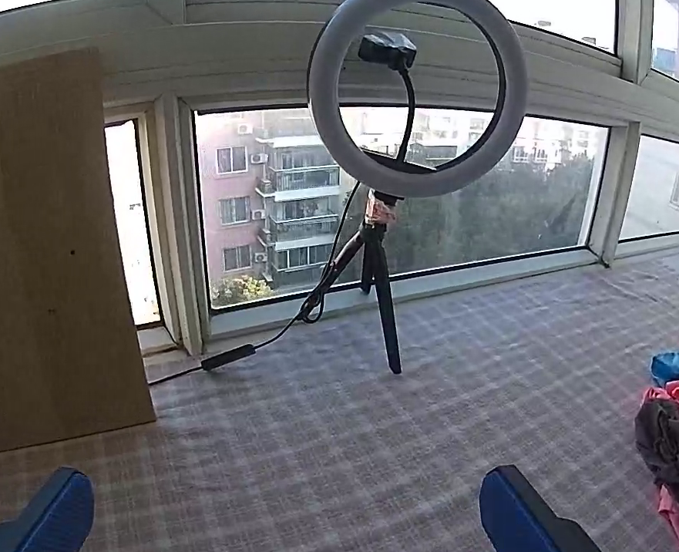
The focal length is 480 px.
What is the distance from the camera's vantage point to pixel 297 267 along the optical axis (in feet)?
2.315

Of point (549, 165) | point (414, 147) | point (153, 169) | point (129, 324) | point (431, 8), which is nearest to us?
point (129, 324)

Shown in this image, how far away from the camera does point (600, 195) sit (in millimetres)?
950

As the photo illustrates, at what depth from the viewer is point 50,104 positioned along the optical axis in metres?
0.372

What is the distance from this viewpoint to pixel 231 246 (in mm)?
644

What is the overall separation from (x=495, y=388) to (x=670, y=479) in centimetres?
26.3

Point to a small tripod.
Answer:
[411,117]

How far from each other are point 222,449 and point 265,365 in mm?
153

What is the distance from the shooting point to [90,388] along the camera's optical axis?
446mm

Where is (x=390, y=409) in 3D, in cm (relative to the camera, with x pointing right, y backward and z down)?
(6.1, -53.4, 15.4)

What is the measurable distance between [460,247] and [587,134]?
398 mm

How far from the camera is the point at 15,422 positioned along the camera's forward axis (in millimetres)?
411

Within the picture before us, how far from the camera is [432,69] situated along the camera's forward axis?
573 mm

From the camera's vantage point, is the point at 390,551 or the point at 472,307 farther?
the point at 472,307

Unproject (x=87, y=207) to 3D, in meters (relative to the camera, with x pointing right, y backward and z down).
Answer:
(-0.241, -0.412, -0.073)

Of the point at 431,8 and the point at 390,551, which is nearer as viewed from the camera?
the point at 390,551

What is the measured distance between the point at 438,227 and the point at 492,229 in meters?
0.129

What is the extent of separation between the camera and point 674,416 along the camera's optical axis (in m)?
0.455
